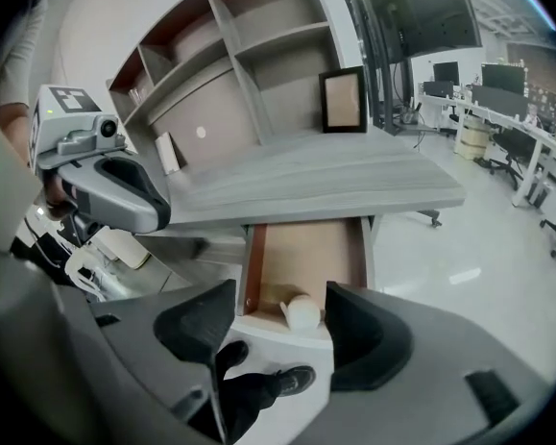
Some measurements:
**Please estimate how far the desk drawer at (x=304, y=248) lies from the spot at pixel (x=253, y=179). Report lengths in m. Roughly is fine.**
Around 0.15 m.

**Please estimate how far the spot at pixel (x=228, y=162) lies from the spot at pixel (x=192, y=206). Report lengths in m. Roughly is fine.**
Around 0.20 m.

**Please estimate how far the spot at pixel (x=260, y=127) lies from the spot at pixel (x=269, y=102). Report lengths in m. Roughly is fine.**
Around 0.14 m.

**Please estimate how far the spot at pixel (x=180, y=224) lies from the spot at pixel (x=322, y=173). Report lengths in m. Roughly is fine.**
Around 0.22 m.

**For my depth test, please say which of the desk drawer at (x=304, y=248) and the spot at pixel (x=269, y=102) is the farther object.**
The spot at pixel (x=269, y=102).

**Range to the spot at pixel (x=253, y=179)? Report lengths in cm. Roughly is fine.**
Around 23 cm.

